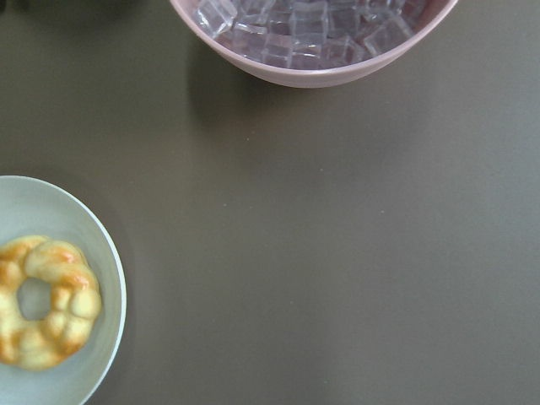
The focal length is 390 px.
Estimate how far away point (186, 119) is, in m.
0.330
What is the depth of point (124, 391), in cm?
31.7
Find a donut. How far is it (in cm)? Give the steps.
Pixel: (38, 345)
Edge pixels: (50, 239), (50, 367)
Size in the image = 367 - 239 = 128 px
Physical size ≈ 10.3 cm
Depth = focal length · physical size / size in the image = 390 · 10.3 / 128 = 31.4 cm
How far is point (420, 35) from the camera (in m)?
0.218
